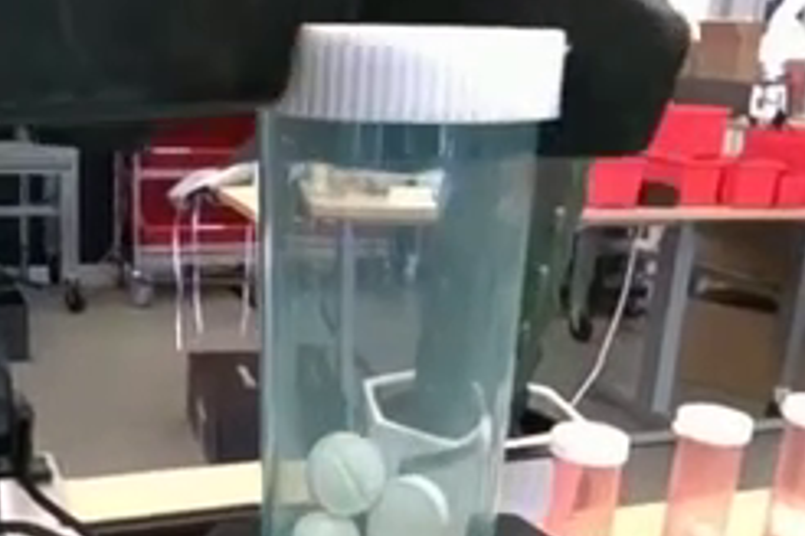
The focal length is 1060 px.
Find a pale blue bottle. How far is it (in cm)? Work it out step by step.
Location: (384, 442)
Endpoints: (262, 363), (516, 395)
Size in pixels = √((516 - 262)² + (395 - 363)²) = 256 px
True size ≈ 2.2 cm
Depth = focal length · true size / size in pixels = 1060 · 2.2 / 256 = 9.1 cm
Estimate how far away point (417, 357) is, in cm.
8.6
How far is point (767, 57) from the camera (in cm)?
315.7
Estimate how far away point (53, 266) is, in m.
4.169
